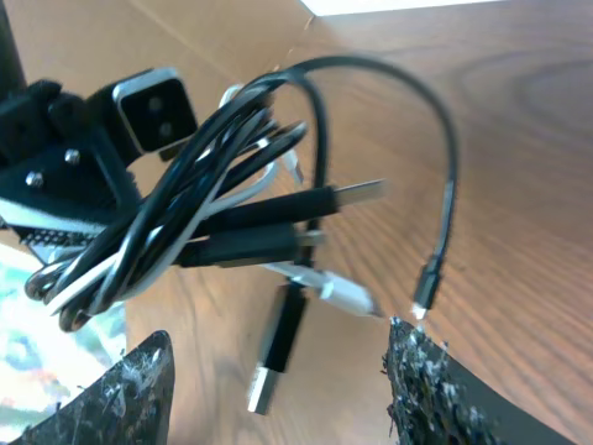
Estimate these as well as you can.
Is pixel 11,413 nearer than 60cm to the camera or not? No.
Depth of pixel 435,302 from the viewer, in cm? 35.2cm.
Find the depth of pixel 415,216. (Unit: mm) 411mm.
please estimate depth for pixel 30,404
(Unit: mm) 1019mm.
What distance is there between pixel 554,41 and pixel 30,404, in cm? 131.7cm.
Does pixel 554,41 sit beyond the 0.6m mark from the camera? No.
